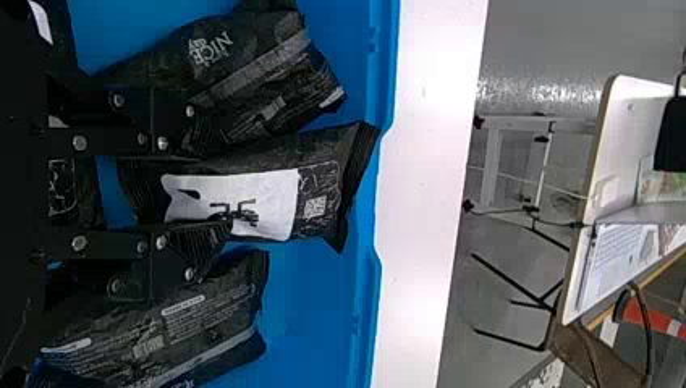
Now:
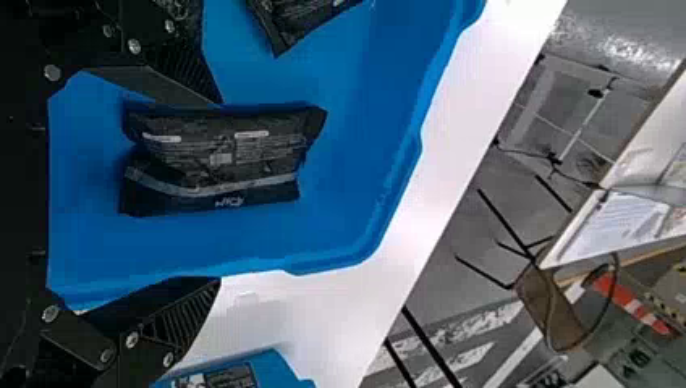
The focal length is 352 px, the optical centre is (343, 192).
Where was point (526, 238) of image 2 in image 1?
[537, 291]
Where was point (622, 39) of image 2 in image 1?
[544, 87]
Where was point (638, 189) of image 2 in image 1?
[620, 216]
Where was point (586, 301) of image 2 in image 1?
[624, 334]
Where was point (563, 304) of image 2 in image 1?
[604, 351]
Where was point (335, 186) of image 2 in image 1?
[305, 324]
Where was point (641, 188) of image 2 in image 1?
[623, 213]
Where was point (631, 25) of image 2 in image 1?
[546, 75]
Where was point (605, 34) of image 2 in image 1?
[529, 86]
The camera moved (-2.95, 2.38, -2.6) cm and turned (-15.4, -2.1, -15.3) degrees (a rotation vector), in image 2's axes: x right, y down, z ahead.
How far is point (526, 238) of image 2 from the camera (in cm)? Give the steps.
Match in image 1: (537, 291)
Lens distortion: small
With the camera's turn undone = (537, 291) rotated by (15.4, 2.1, 15.3) degrees = (523, 243)
Parallax in y = 243 − 238 = 5 px, too small to triangulate
Estimated depth ≈ 258.0 cm
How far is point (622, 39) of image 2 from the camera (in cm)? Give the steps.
Match in image 1: (544, 87)
Lens distortion: small
With the camera's turn undone = (544, 87) rotated by (15.4, 2.1, 15.3) degrees = (621, 39)
Parallax in x = 621 − 622 = -1 px, too small to triangulate
Estimated depth ≈ 169.7 cm
